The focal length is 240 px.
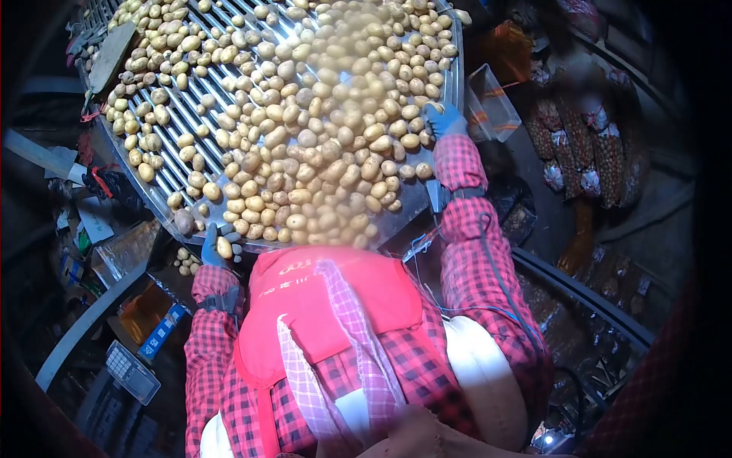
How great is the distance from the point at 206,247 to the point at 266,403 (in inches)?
15.89

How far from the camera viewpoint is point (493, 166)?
4.636ft

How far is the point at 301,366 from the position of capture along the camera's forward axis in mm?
162

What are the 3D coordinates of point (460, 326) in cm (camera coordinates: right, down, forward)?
(12.4, 11.5, 23.3)

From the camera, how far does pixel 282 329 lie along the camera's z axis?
0.202m

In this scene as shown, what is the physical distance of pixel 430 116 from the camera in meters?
0.455

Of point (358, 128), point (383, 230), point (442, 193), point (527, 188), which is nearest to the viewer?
point (442, 193)

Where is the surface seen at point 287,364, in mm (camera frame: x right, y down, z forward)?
(-55, 117, 169)

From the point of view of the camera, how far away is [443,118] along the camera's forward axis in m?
0.442

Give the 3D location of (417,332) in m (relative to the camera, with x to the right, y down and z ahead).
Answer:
(0.063, 0.102, 0.204)

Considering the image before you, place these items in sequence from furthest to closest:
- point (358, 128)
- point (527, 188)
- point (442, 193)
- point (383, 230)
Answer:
point (527, 188), point (383, 230), point (358, 128), point (442, 193)

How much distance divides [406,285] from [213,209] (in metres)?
0.513

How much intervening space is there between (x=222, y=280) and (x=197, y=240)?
6.12 inches

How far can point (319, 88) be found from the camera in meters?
0.464

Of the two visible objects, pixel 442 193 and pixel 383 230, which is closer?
pixel 442 193

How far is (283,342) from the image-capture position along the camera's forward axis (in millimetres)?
191

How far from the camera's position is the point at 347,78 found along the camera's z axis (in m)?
0.473

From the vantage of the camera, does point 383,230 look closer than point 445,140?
No

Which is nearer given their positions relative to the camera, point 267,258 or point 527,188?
point 267,258

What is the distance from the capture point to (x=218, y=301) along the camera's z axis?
0.410m

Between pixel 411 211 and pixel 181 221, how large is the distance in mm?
616

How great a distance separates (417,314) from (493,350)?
0.298 ft

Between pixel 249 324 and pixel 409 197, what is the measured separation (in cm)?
50.9
